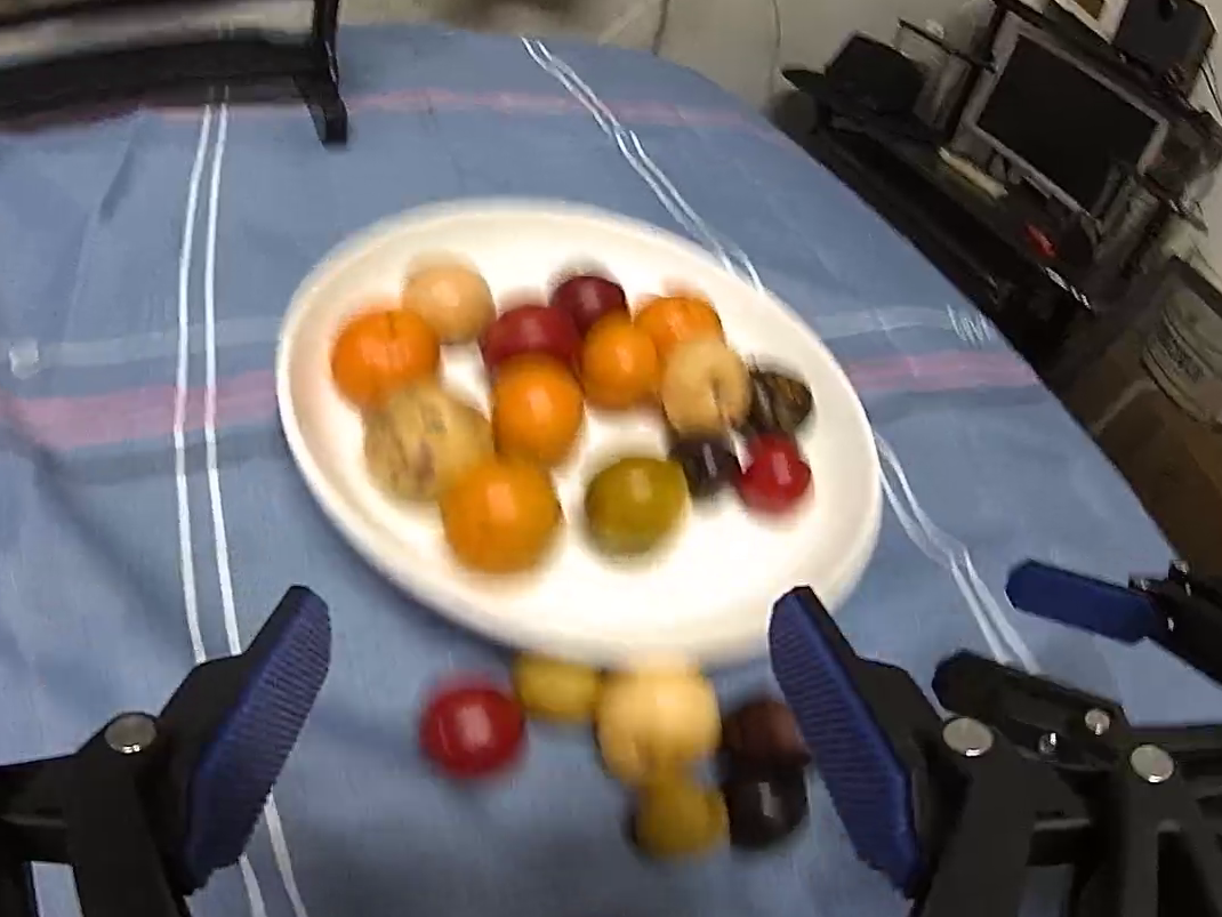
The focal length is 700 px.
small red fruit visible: yes
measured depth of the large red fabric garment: no large red fabric garment in this image
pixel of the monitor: (1074, 129)
